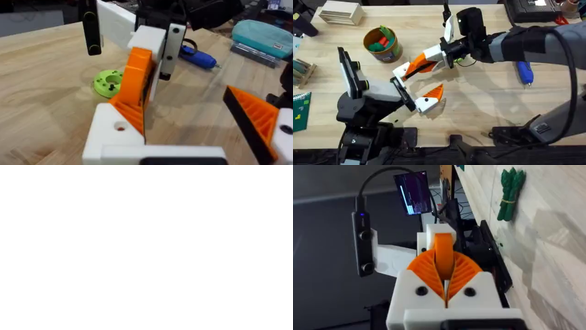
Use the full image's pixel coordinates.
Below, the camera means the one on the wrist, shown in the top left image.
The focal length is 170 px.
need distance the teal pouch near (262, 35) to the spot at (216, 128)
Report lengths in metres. Approximately 0.553 m.
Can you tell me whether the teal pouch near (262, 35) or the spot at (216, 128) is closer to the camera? That would be the spot at (216, 128).
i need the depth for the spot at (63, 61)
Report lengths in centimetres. 45.7 cm or so.
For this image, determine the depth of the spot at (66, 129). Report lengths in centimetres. Approximately 30.6 cm.
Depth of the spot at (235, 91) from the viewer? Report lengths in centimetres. Close to 15.2 cm.
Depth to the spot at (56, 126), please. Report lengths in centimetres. Looks like 30.5 cm.
